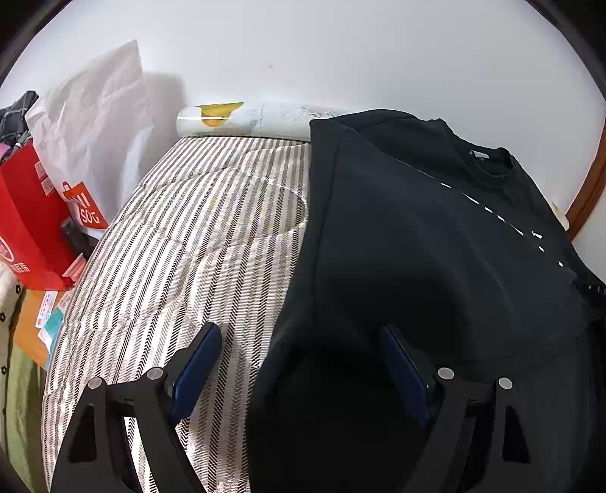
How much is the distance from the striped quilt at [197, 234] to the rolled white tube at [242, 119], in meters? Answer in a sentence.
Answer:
The straight-line distance between the striped quilt at [197, 234] and the rolled white tube at [242, 119] is 0.18 meters.
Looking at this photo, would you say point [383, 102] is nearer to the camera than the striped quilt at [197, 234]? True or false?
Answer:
false
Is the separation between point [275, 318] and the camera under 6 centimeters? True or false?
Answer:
false
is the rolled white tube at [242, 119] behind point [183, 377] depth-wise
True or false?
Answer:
true
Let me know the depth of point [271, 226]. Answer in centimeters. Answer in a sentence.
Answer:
The estimated depth of point [271, 226] from the camera is 17 centimeters.
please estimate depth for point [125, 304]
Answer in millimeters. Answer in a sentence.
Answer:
The estimated depth of point [125, 304] from the camera is 116 millimeters.
